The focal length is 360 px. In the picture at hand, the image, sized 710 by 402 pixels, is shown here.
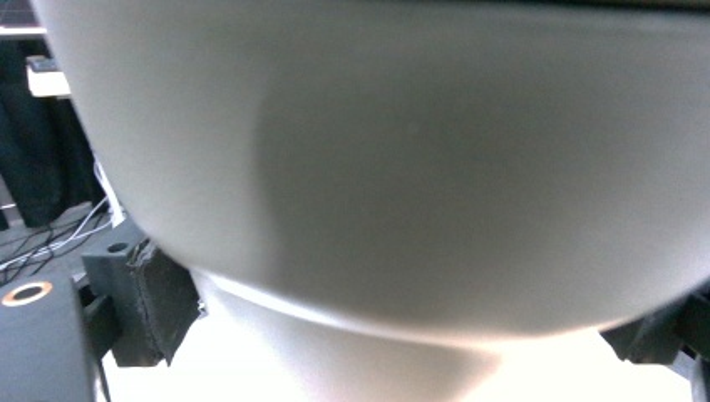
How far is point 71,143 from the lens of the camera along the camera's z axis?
5.174 ft

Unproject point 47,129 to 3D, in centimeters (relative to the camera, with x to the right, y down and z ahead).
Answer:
(-128.9, -30.0, 151.0)

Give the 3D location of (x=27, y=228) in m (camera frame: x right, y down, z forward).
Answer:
(-1.484, 0.124, 1.633)

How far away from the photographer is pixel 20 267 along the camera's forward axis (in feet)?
4.705

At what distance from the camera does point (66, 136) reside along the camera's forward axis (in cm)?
156.0

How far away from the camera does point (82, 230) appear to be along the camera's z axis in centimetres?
166.1

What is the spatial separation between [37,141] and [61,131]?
0.299 ft

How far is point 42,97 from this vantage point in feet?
4.810

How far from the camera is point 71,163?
5.343 feet

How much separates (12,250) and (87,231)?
26.1 cm

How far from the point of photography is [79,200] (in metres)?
1.735

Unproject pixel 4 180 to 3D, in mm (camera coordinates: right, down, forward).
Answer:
(-1451, -88, 1492)

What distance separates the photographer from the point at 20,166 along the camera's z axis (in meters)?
1.497

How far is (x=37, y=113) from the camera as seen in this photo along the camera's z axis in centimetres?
146.6
